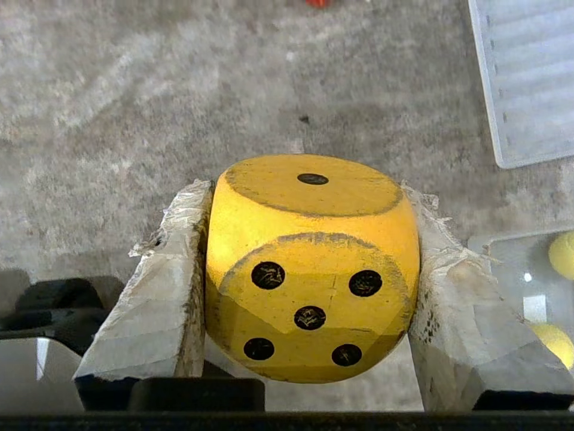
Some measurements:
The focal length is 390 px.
In camera coordinates, pixel x=469, y=222 has a depth of 55.1cm.
Pixel x=398, y=369 sits 57.4cm from the camera.
The depth of pixel x=481, y=174 is 54.6cm.
Measured from the camera, pixel x=484, y=117 is 53.9cm away.
Straight-line distance, pixel x=481, y=174 to pixel x=531, y=126: 9.1cm.
Seen from the camera, pixel x=47, y=166 lies at a depth of 56.0cm.
Looking through the camera, pixel x=507, y=30 is about 52.8cm away.
